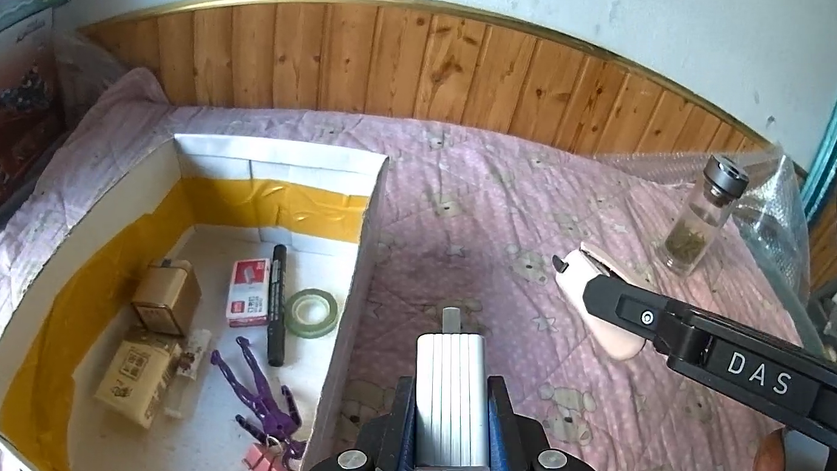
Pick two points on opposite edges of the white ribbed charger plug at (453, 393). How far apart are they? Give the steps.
Real span ≈ 2.1 cm
Endpoints: (415, 393), (486, 393)
Span in pixels = 486 - 415 = 71 px
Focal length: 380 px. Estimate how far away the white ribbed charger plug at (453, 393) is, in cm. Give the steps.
Depth = focal length × real span / span in pixels = 380 × 2.1 / 71 = 11.2 cm
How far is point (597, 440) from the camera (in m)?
0.29
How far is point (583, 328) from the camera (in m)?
0.37
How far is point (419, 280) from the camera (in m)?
0.37
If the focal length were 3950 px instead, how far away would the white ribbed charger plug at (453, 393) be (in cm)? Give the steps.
Depth = focal length × real span / span in pixels = 3950 × 2.1 / 71 = 116.8 cm
